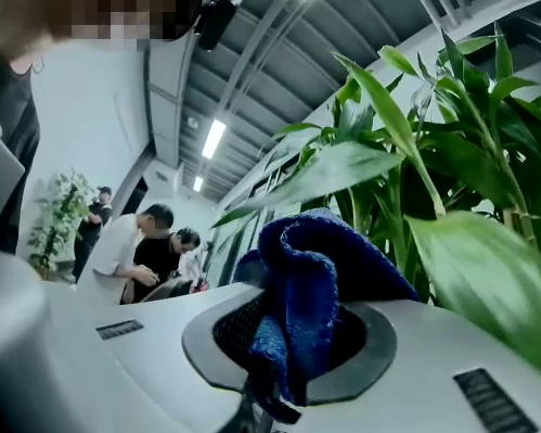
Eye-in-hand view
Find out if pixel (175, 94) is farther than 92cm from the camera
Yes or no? Yes
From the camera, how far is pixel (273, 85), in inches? Roughly 76.4in
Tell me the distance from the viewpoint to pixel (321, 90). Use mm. Roughly 1812mm
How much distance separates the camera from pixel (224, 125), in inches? Roughly 103.0in
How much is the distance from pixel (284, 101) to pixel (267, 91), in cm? Roughly 31.1cm
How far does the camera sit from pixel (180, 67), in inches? Roughly 62.8in
